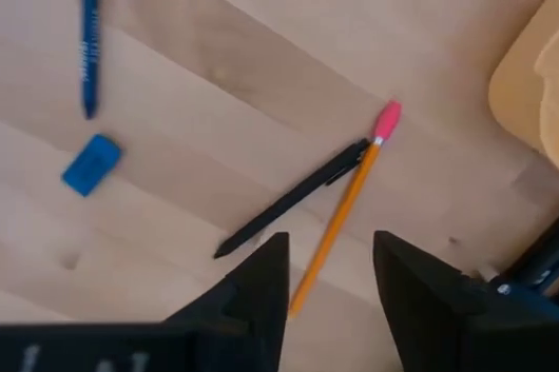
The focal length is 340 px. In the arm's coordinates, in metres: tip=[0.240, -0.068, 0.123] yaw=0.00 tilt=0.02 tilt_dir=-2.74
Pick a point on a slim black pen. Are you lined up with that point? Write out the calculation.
Slim black pen: pixel (287, 202)
Going straight down, the gripper lands at: (322, 144)
Gap right in the picture ≈ -0.024 m
Gap up in the picture ≈ -0.042 m
Picture right, in the arm's axes = (cos(yaw), sin(yaw)) = (cos(0.00), sin(0.00)) = (1.000, 0.000)
Picture up, in the arm's axes = (-sin(yaw), cos(yaw)) = (0.000, 1.000)
Move = gap right × picture right + gap up × picture up = -0.024 × (1.000, 0.000) + (-0.042) × (0.000, 1.000) = (-0.024, -0.042) m
New position = tip + move = (0.240, -0.068) + (-0.024, -0.042) = (0.216, -0.110) m
Length of the move = √((-0.024)² + (-0.042)²) = 0.048 m
Lined up (within 0.02 m)? 0.048 ≥ 0.02, so no
